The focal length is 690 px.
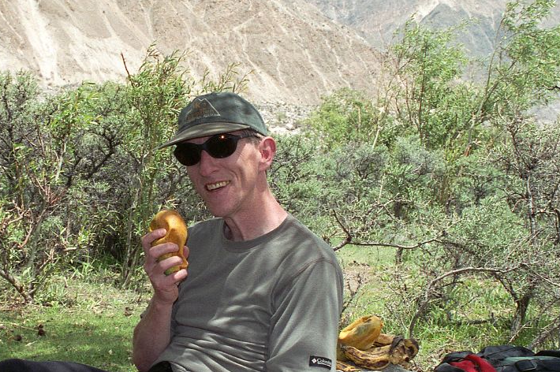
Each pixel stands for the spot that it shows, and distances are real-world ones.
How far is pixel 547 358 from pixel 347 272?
15.4 feet

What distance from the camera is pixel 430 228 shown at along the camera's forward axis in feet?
19.3

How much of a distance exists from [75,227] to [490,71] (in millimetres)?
12053

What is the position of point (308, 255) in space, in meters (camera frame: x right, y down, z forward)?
(0.09, 0.24, 2.38)

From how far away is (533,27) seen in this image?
56.6 feet

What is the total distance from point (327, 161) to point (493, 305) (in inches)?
222

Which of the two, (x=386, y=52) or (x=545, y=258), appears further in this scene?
(x=386, y=52)

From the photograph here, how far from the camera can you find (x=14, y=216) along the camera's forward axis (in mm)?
6876

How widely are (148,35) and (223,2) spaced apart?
36.6 ft

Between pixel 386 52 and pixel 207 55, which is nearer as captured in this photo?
pixel 386 52

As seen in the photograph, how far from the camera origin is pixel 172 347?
2.53m

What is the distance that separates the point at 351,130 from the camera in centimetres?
1768

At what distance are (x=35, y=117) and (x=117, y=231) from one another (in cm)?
165

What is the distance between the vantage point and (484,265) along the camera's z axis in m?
5.37

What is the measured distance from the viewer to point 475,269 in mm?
4355

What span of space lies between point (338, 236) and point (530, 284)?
337 cm

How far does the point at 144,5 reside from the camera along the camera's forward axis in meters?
74.6

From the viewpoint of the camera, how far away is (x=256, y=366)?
239 centimetres

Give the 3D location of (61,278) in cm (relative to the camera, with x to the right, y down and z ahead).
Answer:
(-231, 98, 706)

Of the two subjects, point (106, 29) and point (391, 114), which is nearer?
point (391, 114)

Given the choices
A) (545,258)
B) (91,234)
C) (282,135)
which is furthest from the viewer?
(282,135)

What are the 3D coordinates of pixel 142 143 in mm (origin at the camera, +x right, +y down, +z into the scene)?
(-1527, -477, 7511)

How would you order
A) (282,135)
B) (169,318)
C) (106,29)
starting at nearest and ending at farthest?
(169,318) → (282,135) → (106,29)
